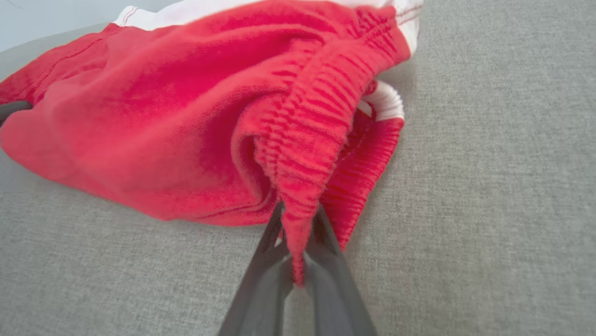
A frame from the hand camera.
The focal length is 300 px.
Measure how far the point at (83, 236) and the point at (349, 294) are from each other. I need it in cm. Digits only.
14.1
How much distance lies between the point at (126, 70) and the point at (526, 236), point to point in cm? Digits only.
15.3
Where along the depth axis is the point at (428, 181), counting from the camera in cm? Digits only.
11.6
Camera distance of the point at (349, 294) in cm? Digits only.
6.4
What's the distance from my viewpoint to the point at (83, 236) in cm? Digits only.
14.5
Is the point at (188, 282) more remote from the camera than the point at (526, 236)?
yep
